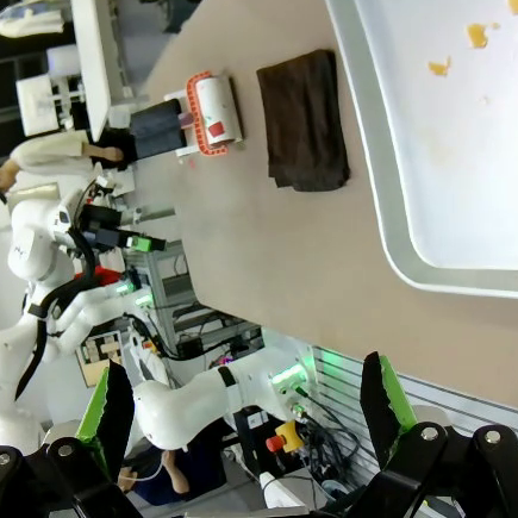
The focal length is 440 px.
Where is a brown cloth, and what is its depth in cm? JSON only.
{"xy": [298, 88], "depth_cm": 49.6}
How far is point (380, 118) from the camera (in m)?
0.392
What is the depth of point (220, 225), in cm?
86.7
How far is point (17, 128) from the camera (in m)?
5.725
